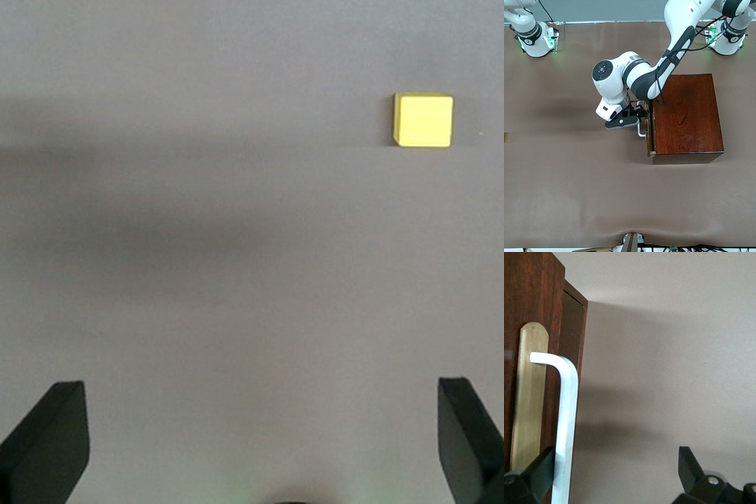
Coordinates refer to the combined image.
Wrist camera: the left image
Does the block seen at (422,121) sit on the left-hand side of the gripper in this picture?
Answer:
No.
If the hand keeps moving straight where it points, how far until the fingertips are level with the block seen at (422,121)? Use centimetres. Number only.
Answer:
42.3
